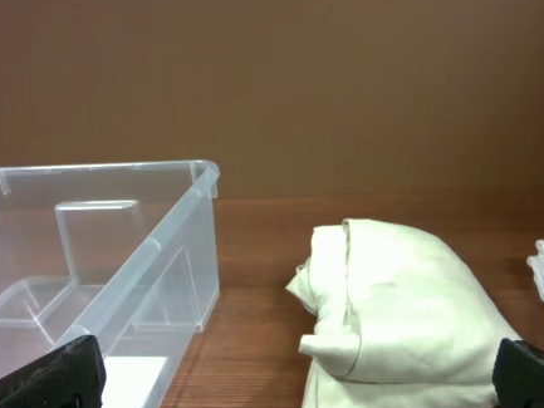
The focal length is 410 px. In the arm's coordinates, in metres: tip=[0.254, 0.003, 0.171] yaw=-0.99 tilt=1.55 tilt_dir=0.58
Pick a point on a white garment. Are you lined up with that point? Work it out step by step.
White garment: pixel (411, 327)
Where the gripper would land if lowered vertically: below the picture
Error right in the picture ~ 0.059 m
Error up in the picture ~ 0.137 m
Picture right, in the arm's axes = (cos(yaw), sin(yaw)) = (cos(-0.99), sin(-0.99)) = (0.549, -0.836)
Picture up, in the arm's axes = (-sin(yaw), cos(yaw)) = (0.836, 0.549)
Move = error right * picture right + error up * picture up = 0.059 * (0.549, -0.836) + 0.137 * (0.836, 0.549) = (0.147, 0.026) m
Target = tip + move = (0.254, 0.003) + (0.147, 0.026) = (0.401, 0.029) m
Distance to move = sqrt(0.147**2 + 0.026**2) = 0.149 m
Lined up (within 0.02 m)? 0.149 >= 0.02, so no
